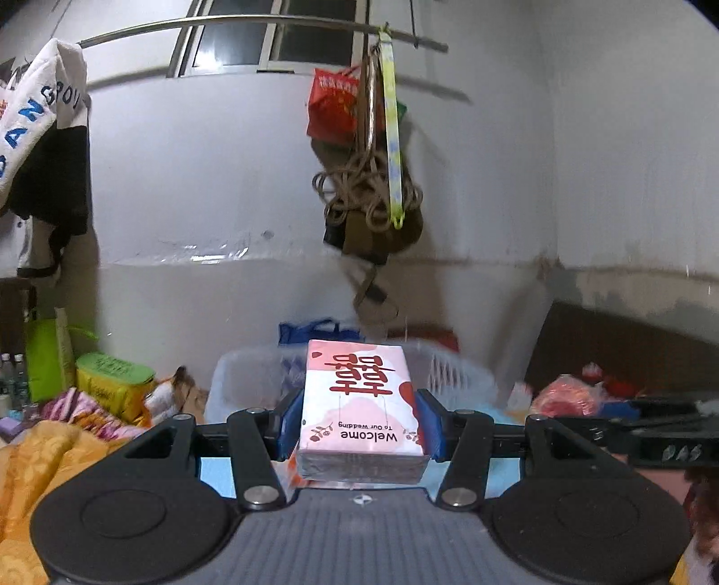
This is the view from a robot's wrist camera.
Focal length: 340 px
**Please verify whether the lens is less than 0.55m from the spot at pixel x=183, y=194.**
No.

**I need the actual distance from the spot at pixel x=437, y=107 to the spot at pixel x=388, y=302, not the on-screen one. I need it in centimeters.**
77.0cm.

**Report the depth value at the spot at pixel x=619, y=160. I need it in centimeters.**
88.0cm.

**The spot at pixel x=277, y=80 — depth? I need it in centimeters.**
91.0cm.

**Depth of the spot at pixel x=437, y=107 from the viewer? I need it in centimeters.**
105.6cm.

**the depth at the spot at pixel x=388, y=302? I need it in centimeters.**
114.1cm.

